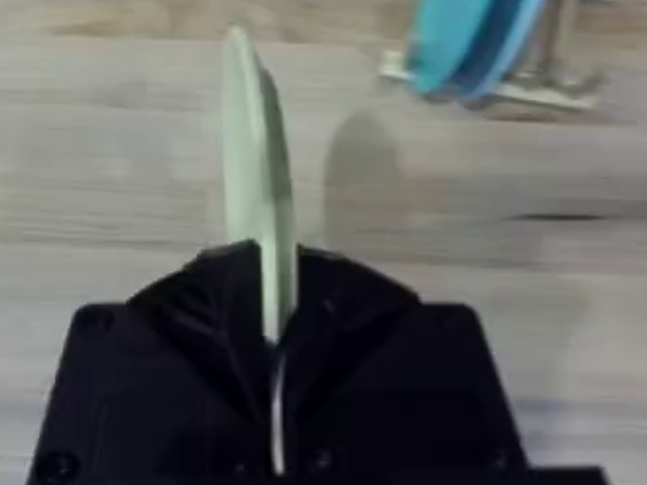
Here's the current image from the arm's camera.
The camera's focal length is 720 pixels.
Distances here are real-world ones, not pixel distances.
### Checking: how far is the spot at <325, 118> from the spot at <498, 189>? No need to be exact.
11 cm

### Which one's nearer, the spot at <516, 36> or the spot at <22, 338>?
The spot at <516, 36>

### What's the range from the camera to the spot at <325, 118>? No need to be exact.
45 cm

